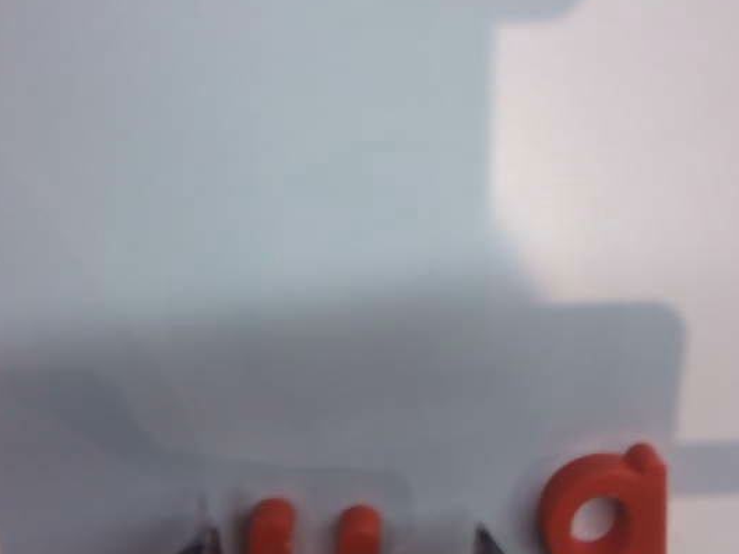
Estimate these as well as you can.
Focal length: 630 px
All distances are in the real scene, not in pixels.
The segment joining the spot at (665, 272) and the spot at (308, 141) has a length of 6.0 centimeters.
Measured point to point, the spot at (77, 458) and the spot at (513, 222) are 8.1 centimeters apart.
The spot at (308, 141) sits 9.4 centimeters from the camera.
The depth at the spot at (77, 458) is 10.7 centimeters.
